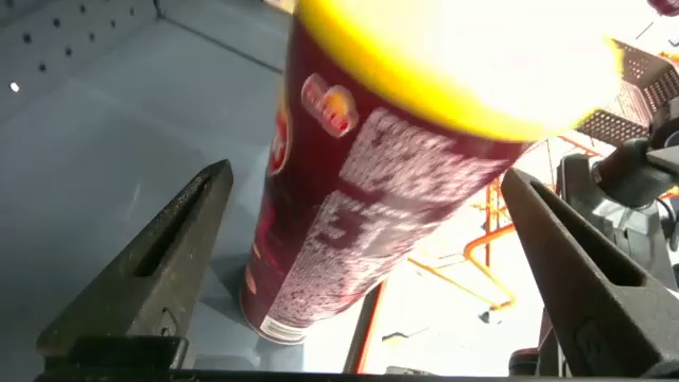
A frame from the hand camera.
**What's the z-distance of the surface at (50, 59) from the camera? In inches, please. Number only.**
10.0

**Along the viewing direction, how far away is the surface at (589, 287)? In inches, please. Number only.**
3.0

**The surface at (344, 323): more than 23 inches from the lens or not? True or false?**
False

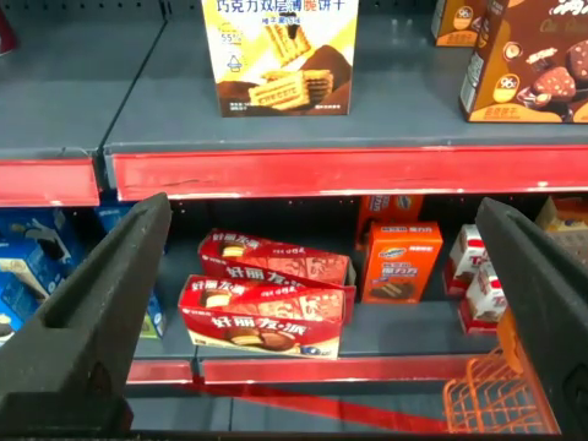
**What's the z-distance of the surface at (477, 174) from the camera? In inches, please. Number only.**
14.0

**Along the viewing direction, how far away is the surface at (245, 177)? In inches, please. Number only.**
13.2

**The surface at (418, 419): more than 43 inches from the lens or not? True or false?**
False

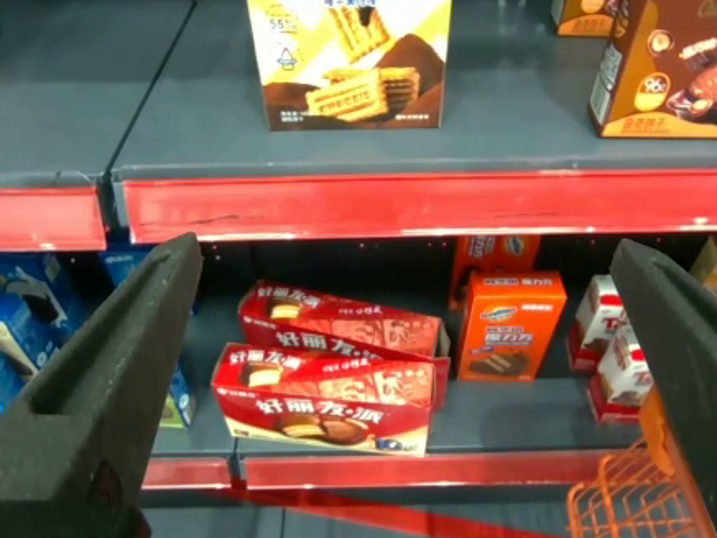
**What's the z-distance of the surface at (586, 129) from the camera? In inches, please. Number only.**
14.5

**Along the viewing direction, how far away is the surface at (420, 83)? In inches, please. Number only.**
13.2

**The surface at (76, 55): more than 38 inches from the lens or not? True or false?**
False

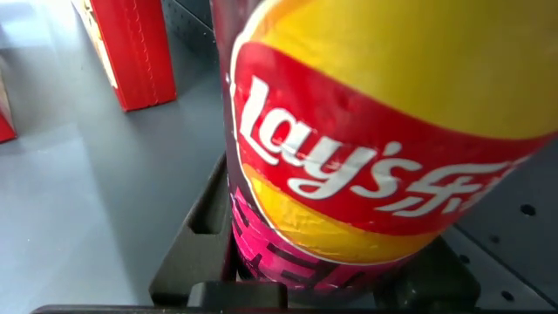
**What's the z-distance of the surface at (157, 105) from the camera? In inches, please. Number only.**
12.3

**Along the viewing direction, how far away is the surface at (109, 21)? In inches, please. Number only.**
9.2

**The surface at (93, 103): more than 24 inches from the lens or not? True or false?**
False

